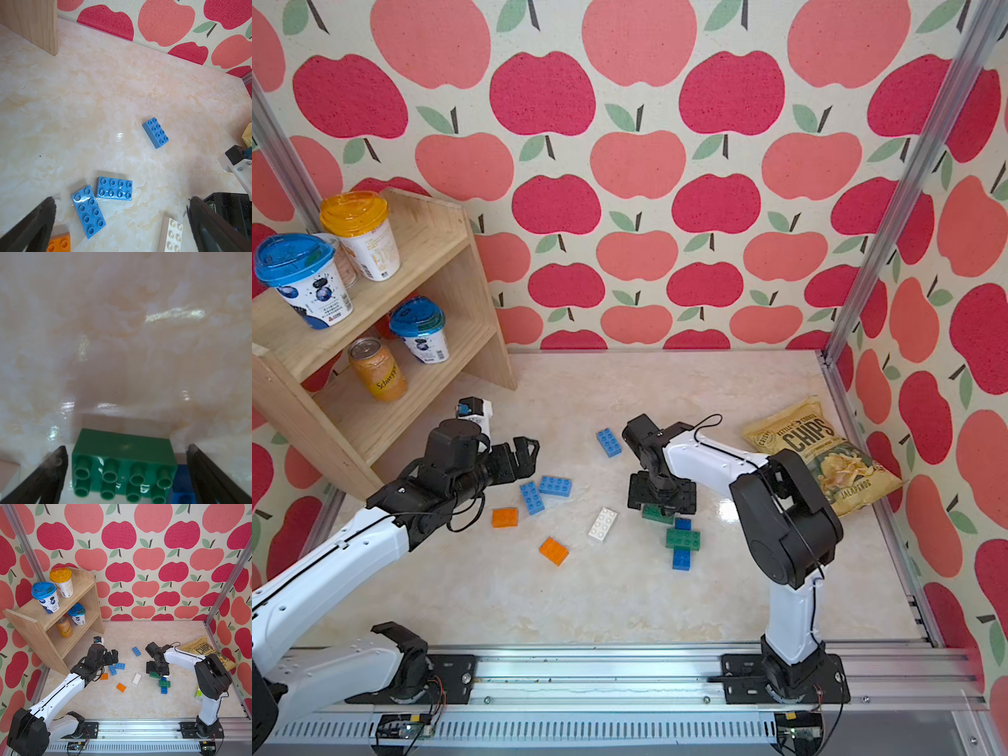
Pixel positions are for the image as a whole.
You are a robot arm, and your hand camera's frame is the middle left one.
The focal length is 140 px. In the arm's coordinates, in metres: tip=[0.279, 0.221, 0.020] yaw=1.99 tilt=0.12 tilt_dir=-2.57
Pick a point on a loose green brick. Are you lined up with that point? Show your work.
Loose green brick: at (124, 463)
Spot straight below the gripper: (125, 456)
Gap right in the image ≈ -0.001 m
Gap up in the image ≈ 0.006 m (measured in the arm's xy plane; from this camera angle, the point appears below the landing spot)
Image right, in the arm's axes = (cos(yaw), sin(yaw)) = (cos(1.99), sin(1.99)) = (-0.407, 0.913)
Image up, in the arm's axes = (-sin(yaw), cos(yaw)) = (-0.913, -0.407)
Move = gap right · image right + gap up · image up = -0.001 · (-0.407, 0.913) + 0.006 · (-0.913, -0.407) = (-0.005, -0.003) m
Target = tip + move = (0.279, 0.221) + (-0.005, -0.003) = (0.274, 0.218) m
Length of the move = √((-0.005)² + (-0.003)²) = 0.006 m
Lined up (within 0.02 m)? 0.006 < 0.02, so yes
